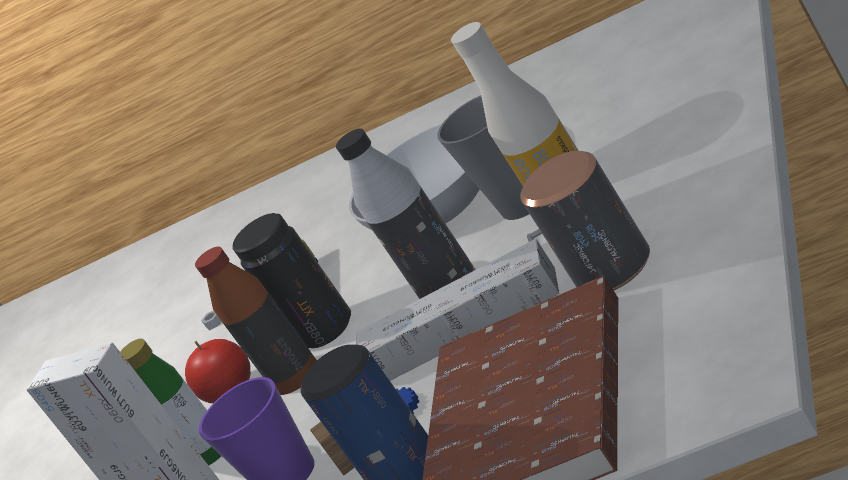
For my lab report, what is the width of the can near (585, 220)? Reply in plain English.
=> The estimated width of the can near (585, 220) is 0.07 m.
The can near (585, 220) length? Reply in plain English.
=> A ruler laid along the can near (585, 220) would read about 0.13 m.
